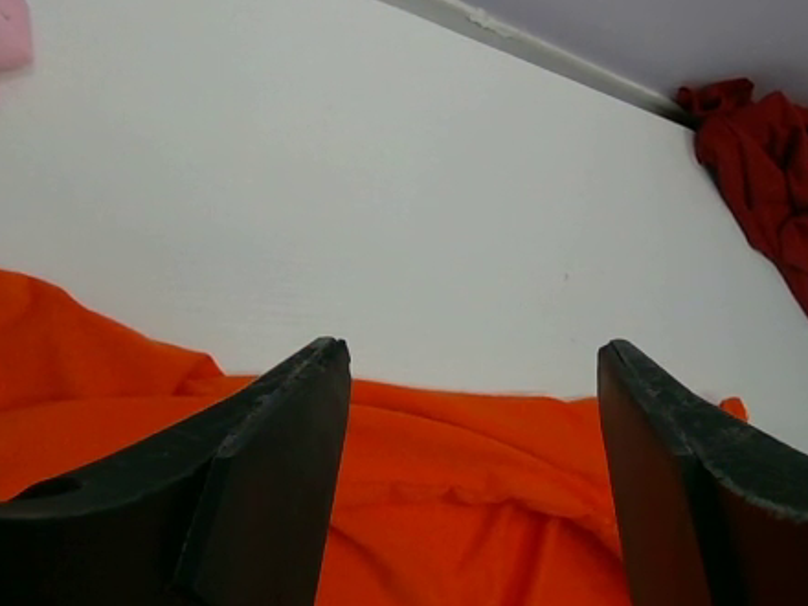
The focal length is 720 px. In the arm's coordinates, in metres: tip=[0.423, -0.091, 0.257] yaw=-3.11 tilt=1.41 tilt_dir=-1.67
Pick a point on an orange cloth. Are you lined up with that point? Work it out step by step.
Orange cloth: at (474, 573)
Where the gripper would land if lowered straight down: (137, 499)
Gap right in the picture ≈ 0.191 m
Gap up in the picture ≈ -0.021 m
Picture right, in the arm's axes = (cos(yaw), sin(yaw)) = (cos(-3.11), sin(-3.11)) = (-1.000, -0.032)
Picture up, in the arm's axes = (-sin(yaw), cos(yaw)) = (0.032, -1.000)
Move = gap right · picture right + gap up · picture up = 0.191 · (-1.000, -0.032) + (-0.021) · (0.032, -1.000) = (-0.192, 0.015) m
Goal = tip + move = (0.423, -0.091) + (-0.192, 0.015) = (0.231, -0.076) m
Distance to move = √((-0.192)² + 0.015²) = 0.193 m
Lined up (within 0.02 m)? 0.193 ≥ 0.02, so no
